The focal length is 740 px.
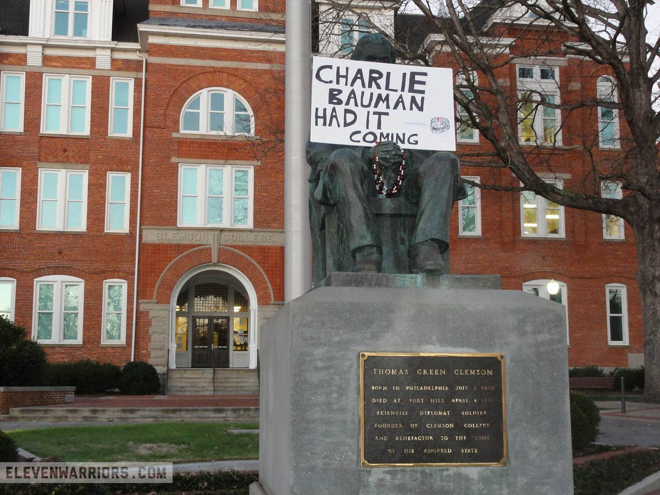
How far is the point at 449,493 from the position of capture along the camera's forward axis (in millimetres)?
4160

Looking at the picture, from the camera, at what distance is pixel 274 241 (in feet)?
89.1

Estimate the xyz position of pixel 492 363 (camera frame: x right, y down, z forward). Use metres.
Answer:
(0.95, 0.68, 4.34)

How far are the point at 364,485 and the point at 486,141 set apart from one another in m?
26.9

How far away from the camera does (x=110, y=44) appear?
27.2 meters

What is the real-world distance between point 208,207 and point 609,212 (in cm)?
1425

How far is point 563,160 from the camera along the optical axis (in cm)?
3002

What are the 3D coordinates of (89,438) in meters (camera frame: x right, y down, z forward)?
(-3.75, 2.98, 11.60)

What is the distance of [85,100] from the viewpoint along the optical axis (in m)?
27.2

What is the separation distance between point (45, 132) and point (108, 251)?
4910 mm

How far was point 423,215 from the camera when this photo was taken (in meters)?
4.87

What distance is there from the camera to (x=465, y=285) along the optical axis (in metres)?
4.64

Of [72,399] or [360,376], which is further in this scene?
[72,399]

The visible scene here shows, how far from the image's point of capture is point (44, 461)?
8062 millimetres

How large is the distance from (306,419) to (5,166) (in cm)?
2560

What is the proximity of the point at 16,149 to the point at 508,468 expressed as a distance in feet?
85.7

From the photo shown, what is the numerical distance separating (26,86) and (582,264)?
22.2 m

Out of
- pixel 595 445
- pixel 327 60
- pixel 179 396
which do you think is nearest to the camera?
pixel 327 60

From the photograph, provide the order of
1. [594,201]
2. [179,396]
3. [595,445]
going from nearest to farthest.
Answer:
[595,445], [594,201], [179,396]

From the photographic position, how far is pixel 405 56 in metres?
17.2

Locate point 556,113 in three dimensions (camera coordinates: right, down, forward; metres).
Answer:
(9.17, -5.42, 30.11)

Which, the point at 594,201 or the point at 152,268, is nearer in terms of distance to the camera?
the point at 594,201

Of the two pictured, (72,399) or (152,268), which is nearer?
(72,399)
